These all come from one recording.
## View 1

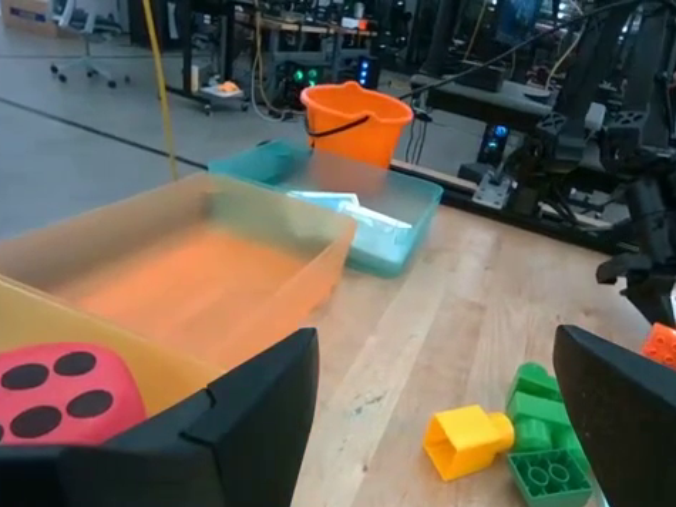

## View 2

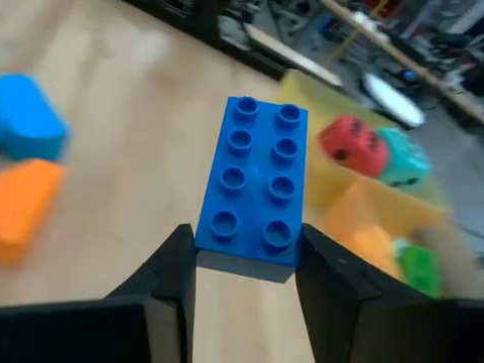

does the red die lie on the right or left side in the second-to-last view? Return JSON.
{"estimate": "left"}
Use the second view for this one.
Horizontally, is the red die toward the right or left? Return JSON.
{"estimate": "right"}
